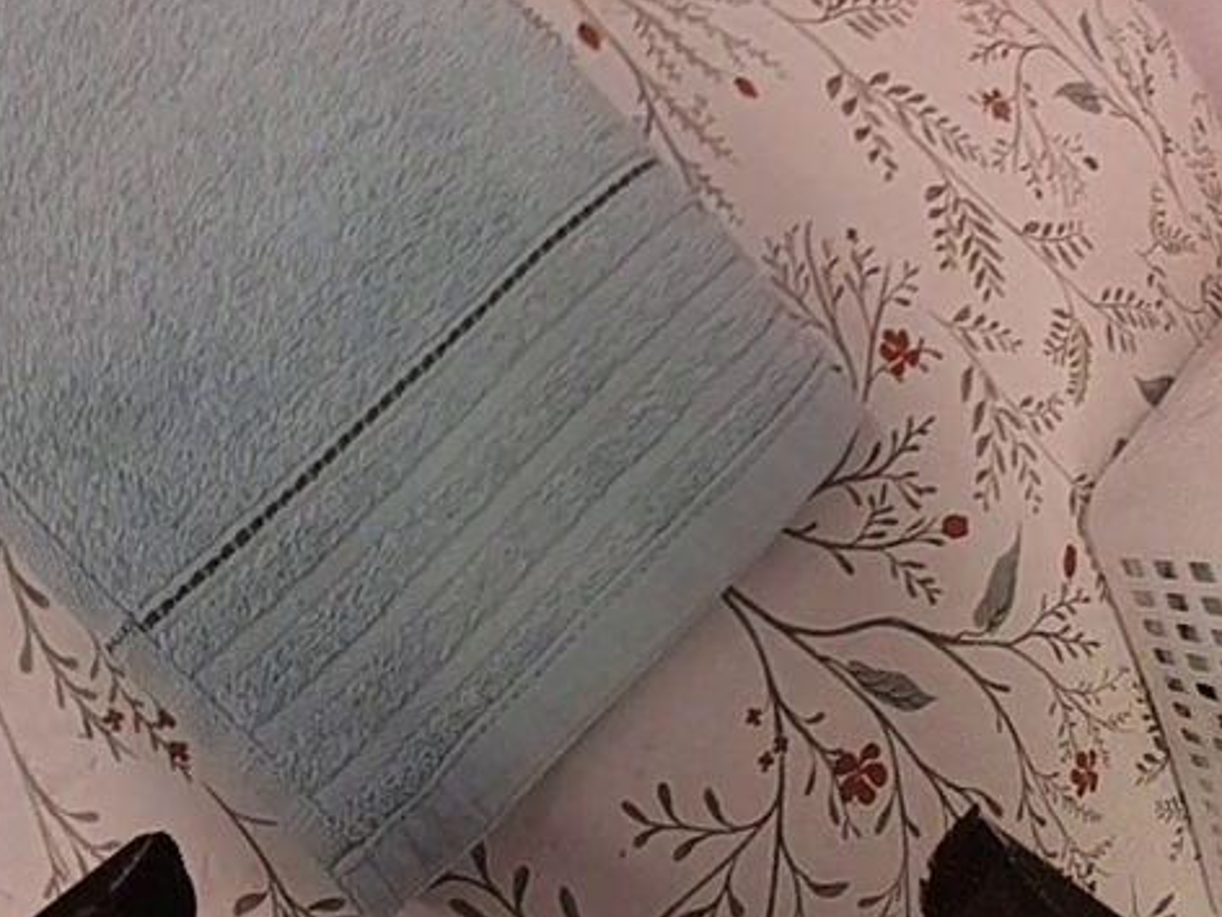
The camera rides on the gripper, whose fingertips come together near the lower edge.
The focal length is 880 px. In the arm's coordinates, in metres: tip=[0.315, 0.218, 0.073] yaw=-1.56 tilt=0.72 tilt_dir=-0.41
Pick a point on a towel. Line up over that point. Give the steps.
Towel: at (267, 273)
Where the gripper would land: (441, 789)
Error right in the image ≈ -0.034 m
Error up in the image ≈ 0.097 m
Image right, in the arm's axes = (cos(yaw), sin(yaw)) = (cos(-1.56), sin(-1.56)) = (0.011, -1.000)
Image up, in the arm's axes = (-sin(yaw), cos(yaw)) = (1.000, 0.011)
Move = error right × image right + error up × image up = -0.034 × (0.011, -1.000) + 0.097 × (1.000, 0.011) = (0.097, 0.035) m
Target = tip + move = (0.315, 0.218) + (0.097, 0.035) = (0.412, 0.253) m
Length of the move = √(0.097² + 0.035²) = 0.103 m
Lined up before moving (within 0.02 m)? 0.103 ≥ 0.02, so no
